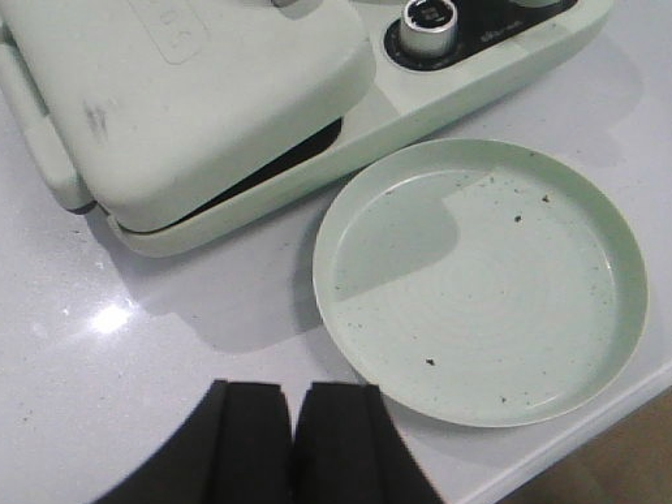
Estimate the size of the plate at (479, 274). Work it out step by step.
True size ≈ 18.2 cm
Opposite edges: (314, 283), (646, 283)
Size in the image = 646 − 314 = 332 px
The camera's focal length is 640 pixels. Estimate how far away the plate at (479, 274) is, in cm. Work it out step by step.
Distance = focal length × true size / size in the image = 640 × 18.2 / 332 = 35.1 cm
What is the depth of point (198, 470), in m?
0.083
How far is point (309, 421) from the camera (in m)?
0.098
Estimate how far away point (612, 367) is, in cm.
33.6
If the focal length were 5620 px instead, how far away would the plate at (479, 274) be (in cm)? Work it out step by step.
Distance = focal length × true size / size in the image = 5620 × 18.2 / 332 = 308.1 cm
